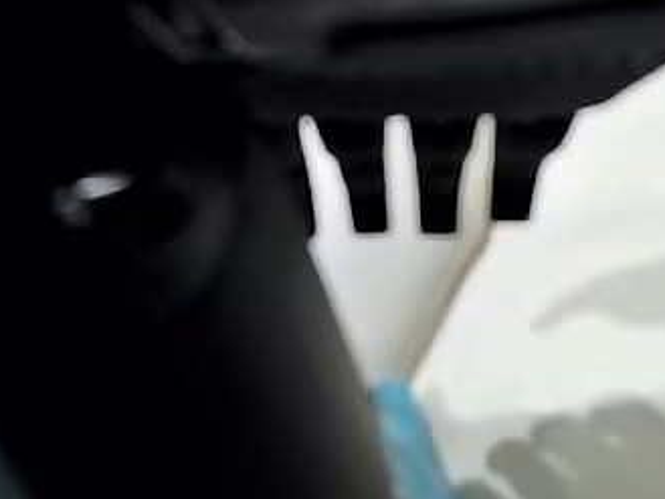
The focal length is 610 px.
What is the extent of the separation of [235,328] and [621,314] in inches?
8.49

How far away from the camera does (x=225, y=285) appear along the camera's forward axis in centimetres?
6.5

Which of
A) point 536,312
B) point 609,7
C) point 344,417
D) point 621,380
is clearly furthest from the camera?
point 536,312

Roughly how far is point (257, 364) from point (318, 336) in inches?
0.41

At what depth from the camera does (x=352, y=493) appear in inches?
3.08

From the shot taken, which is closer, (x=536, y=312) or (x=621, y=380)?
(x=621, y=380)

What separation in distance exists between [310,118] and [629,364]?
190 millimetres

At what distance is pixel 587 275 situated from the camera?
0.891 ft

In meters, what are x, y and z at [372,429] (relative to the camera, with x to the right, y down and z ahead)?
(0.006, 0.025, 0.085)

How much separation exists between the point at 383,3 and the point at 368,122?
4.7 centimetres

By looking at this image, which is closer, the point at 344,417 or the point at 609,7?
the point at 609,7

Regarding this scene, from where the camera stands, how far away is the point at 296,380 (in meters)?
0.072

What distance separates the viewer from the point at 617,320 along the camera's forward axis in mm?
237

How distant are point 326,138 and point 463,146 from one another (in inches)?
0.96

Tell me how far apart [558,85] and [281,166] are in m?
0.034

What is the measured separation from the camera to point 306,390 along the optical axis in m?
0.073

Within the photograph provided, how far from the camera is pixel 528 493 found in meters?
0.211

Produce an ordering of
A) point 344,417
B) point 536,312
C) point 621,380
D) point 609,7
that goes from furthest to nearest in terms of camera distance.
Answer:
1. point 536,312
2. point 621,380
3. point 344,417
4. point 609,7

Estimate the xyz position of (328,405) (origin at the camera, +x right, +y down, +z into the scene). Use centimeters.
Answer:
(0.0, 1.9, 7.6)

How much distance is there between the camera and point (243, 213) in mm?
66

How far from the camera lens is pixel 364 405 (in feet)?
0.277

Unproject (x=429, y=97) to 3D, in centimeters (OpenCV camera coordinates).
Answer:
(1.2, -1.8, 7.1)

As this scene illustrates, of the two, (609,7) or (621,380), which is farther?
(621,380)
